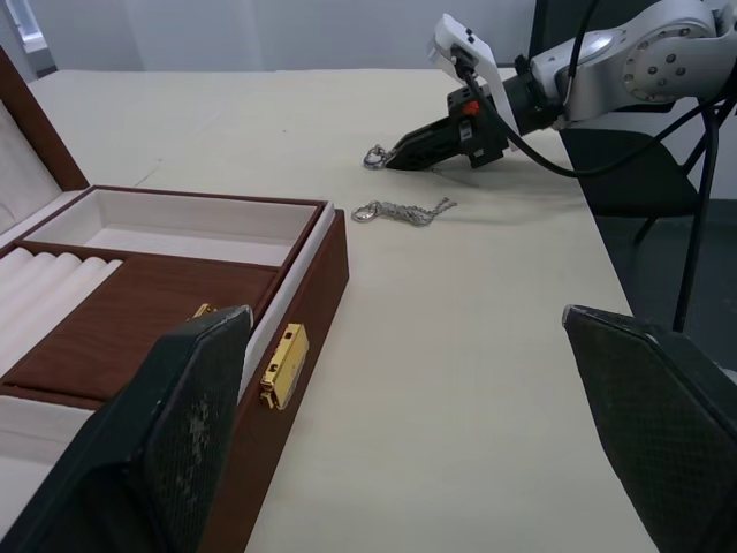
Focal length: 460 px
| farther from lens, pixel column 458, row 121 or pixel column 458, row 277 | pixel column 458, row 121 |
| sensor-to-pixel column 544, row 196 distance (cm) | 36.1 |
| depth of pixel column 260, row 182 (cm) | 40.5 |
| d(pixel column 667, row 439, pixel column 458, row 277) (cm) | 22.3 |
| pixel column 153, row 164 range from camera (cm) | 45.0 |
| pixel column 480, row 48 depth from viewpoint (cm) | 33.1 |
| pixel column 667, row 439 depth (cm) | 6.6 |
